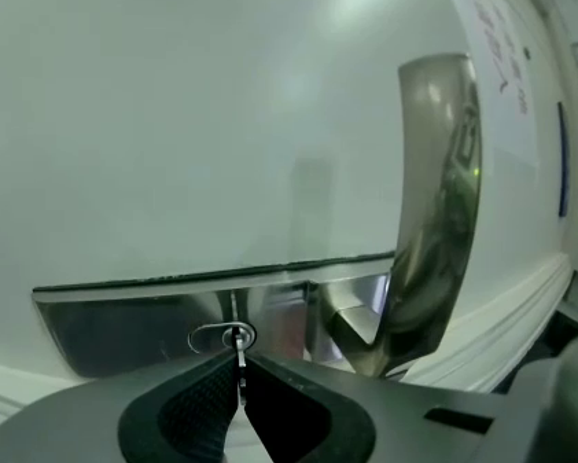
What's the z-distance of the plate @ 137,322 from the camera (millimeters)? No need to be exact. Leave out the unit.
84
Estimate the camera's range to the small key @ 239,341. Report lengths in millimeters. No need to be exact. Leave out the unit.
112
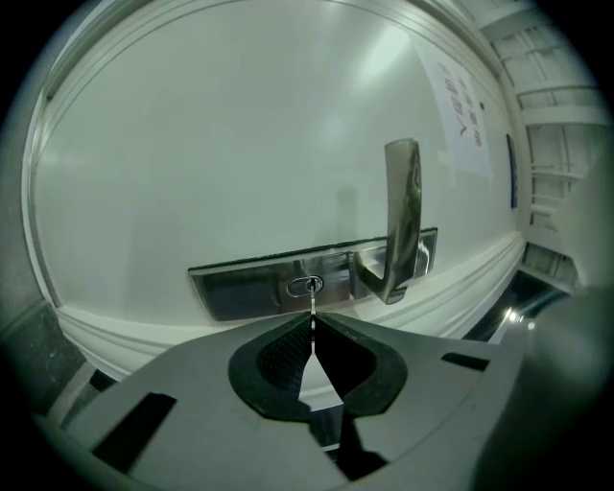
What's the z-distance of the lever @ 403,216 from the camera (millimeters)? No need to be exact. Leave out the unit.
92
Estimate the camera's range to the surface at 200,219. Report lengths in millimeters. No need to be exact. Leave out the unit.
120
